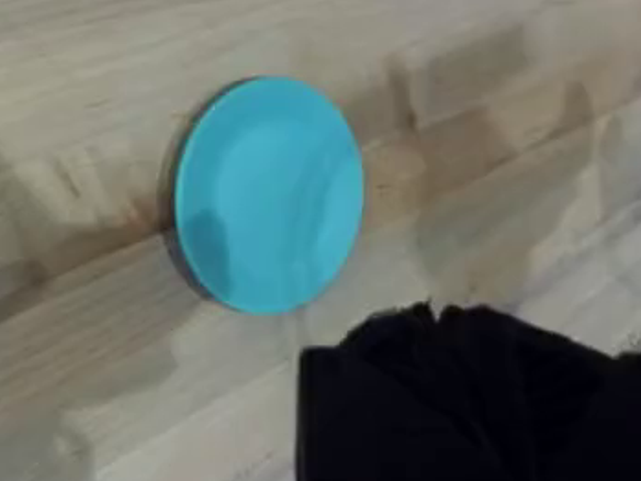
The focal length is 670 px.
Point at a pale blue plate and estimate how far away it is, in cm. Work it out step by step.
Position in the image: (270, 164)
Edge pixels: (268, 78), (268, 313)
Size in the image = 313 - 78 = 235 px
Physical size ≈ 11.4 cm
Depth = focal length × physical size / size in the image = 670 × 11.4 / 235 = 32.5 cm
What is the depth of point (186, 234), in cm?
30.2
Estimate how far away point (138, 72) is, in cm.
28.2
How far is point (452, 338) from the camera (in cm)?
17.5
